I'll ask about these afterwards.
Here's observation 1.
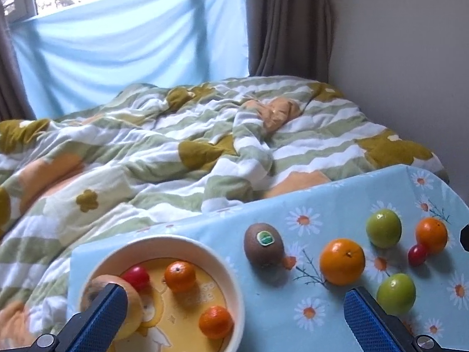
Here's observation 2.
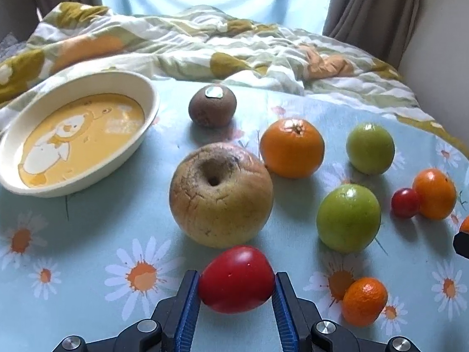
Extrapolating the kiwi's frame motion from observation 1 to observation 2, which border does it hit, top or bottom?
top
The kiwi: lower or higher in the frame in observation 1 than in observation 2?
lower
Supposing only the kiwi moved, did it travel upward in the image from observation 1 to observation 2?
yes
